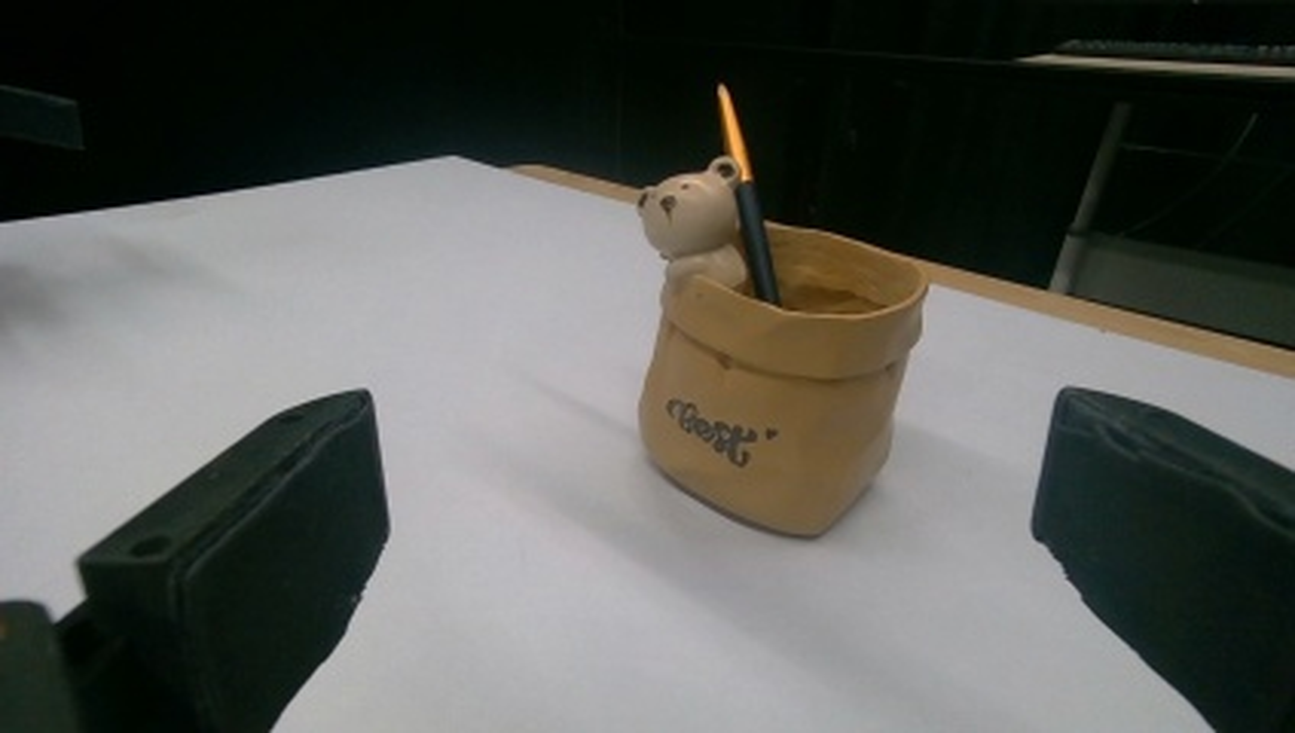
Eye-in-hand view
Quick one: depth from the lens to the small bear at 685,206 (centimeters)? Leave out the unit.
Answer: 18.3
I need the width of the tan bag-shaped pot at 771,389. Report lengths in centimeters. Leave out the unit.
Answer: 7.3
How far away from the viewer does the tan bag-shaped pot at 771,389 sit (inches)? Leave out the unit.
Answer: 7.2
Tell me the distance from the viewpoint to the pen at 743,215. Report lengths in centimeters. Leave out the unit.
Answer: 19.7
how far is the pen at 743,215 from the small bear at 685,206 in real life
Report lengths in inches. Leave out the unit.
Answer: 0.9
